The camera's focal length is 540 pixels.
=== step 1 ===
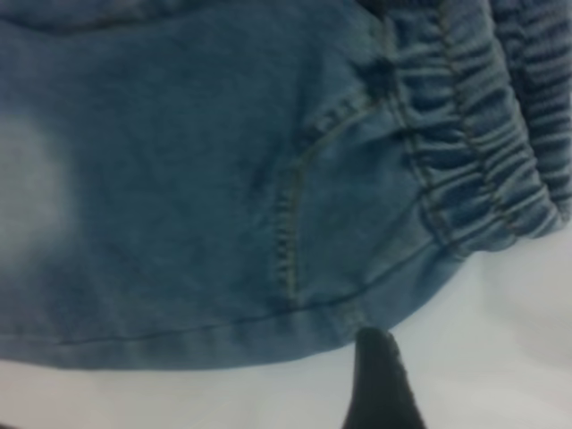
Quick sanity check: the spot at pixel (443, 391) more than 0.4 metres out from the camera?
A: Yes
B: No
B
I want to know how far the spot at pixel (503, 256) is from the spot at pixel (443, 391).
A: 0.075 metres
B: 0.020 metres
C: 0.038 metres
A
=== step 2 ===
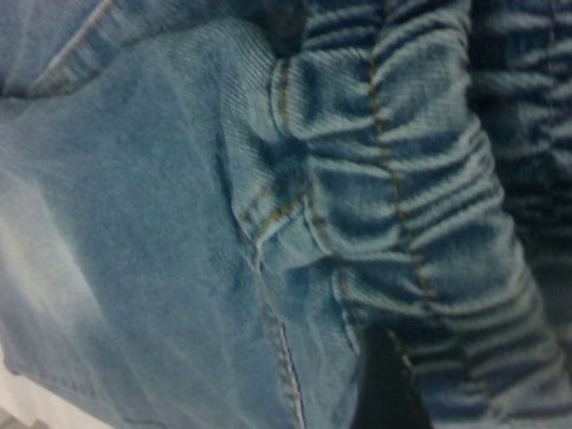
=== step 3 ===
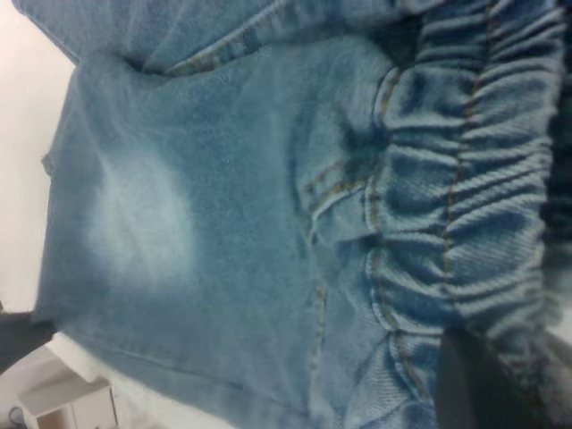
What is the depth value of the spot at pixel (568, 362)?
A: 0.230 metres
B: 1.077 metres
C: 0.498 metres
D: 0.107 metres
D
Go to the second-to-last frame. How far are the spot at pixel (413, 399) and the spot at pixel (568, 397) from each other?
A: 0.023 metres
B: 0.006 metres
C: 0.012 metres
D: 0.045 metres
D
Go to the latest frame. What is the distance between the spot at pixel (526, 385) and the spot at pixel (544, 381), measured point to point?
0.006 metres
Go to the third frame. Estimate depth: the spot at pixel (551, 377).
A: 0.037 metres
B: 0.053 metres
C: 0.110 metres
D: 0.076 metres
C
